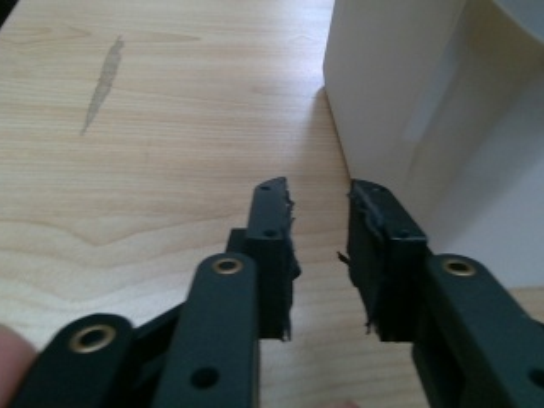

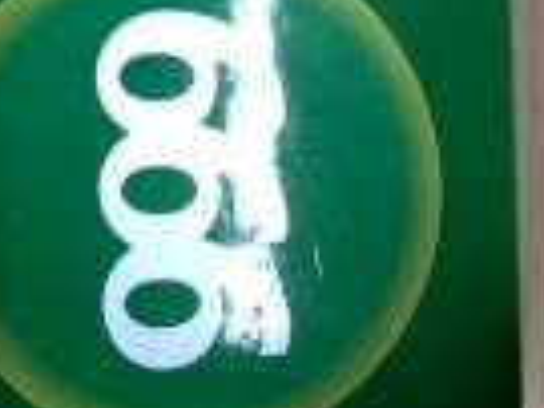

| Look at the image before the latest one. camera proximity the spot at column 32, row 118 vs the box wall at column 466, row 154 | box wall at column 466, row 154 |
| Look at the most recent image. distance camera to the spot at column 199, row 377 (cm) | 8.4 |
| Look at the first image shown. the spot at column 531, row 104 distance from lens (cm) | 9.4 |
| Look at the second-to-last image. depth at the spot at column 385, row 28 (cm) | 15.2 |
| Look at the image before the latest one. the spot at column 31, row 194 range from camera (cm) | 17.4 |
